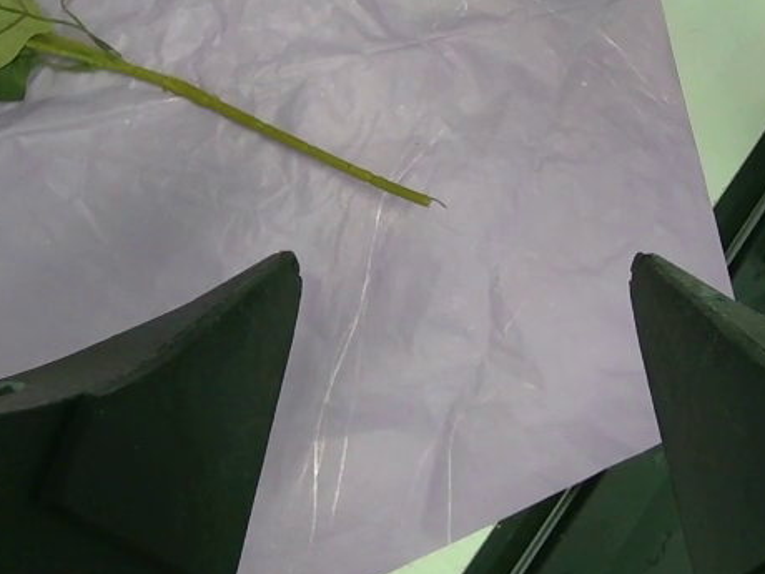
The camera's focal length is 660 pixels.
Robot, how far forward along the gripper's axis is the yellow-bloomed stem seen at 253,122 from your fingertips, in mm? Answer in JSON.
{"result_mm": 146}
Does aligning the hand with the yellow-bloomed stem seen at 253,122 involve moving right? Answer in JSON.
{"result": false}
